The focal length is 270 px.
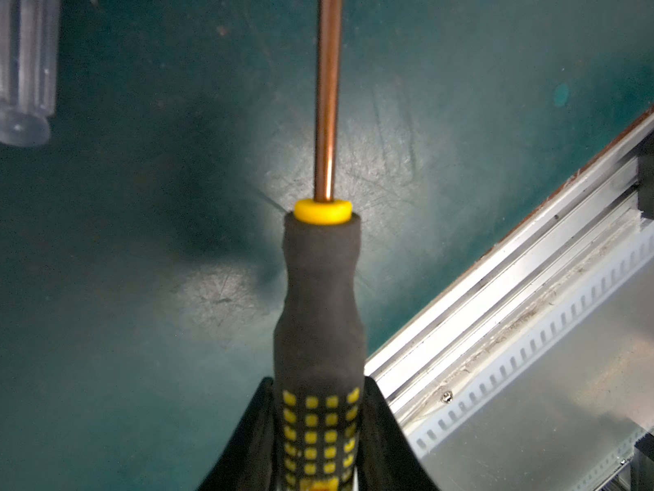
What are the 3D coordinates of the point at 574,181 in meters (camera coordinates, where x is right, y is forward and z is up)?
(0.163, 0.184, 0.039)

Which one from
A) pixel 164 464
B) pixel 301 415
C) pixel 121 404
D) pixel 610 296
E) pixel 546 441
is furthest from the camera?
pixel 546 441

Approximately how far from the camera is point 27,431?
122mm

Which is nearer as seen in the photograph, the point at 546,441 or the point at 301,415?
the point at 301,415

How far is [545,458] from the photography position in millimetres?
308

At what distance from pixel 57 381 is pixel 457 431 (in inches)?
10.47

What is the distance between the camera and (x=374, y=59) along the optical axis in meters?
0.115

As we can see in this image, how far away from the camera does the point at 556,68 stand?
14.8 cm

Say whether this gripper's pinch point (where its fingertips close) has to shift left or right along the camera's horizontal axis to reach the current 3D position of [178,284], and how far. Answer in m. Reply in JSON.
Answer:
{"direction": "left", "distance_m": 0.064}

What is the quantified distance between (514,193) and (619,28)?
96mm

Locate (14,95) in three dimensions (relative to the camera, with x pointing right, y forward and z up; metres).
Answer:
(-0.099, 0.083, 0.045)

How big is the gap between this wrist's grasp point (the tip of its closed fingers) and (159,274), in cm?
8.2

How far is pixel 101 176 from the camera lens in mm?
98

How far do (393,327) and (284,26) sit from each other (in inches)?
6.19

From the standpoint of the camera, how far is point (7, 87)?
0.082 m

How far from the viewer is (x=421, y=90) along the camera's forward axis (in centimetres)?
12.7

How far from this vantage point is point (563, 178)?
0.589ft

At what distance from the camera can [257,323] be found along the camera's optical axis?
142 mm

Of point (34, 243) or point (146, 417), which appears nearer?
point (34, 243)

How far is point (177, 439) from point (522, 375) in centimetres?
26.0

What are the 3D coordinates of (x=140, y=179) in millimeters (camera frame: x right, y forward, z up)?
(-71, 102, 24)

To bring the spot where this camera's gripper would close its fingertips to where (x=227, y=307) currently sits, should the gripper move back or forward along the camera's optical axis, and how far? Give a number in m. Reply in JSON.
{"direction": "forward", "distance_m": 0.037}

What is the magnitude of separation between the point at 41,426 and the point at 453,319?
0.229 meters

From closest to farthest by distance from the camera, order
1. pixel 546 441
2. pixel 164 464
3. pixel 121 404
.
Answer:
pixel 121 404 < pixel 164 464 < pixel 546 441

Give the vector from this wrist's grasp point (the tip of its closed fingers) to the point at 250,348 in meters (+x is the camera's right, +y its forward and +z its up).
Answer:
(-0.039, 0.050, -0.002)
